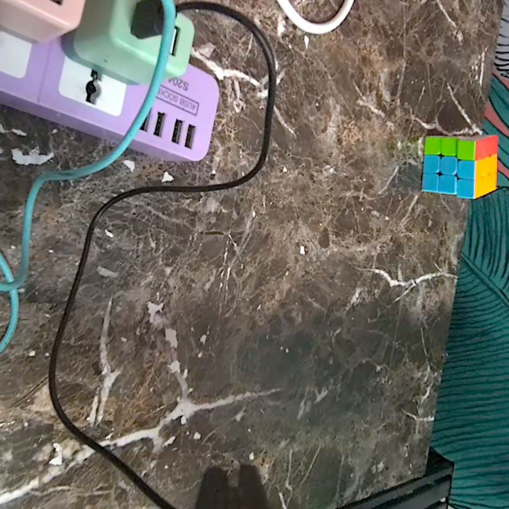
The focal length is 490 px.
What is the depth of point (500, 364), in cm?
63.8
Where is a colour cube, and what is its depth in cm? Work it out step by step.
Position in the image: (458, 162)
Edge pixels: (424, 166), (497, 166)
Size in pixels = 497 - 424 = 73 px
Actual size ≈ 7.2 cm
Distance = focal length × actual size / size in pixels = 490 × 7.2 / 73 = 48.3 cm
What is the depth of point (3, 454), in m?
0.26
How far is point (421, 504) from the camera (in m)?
0.60
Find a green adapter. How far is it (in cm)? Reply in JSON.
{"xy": [114, 41], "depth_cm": 19.4}
